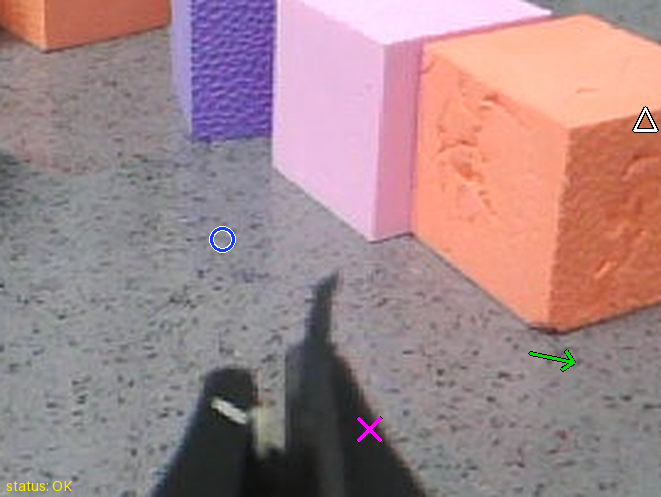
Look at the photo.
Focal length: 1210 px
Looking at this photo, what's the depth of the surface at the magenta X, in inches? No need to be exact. 4 inches
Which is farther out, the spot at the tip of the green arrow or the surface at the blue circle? the surface at the blue circle
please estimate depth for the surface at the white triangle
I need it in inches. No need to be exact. 12 inches
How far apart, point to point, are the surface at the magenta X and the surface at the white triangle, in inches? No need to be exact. 8 inches
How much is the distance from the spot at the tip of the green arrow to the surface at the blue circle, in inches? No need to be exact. 4 inches
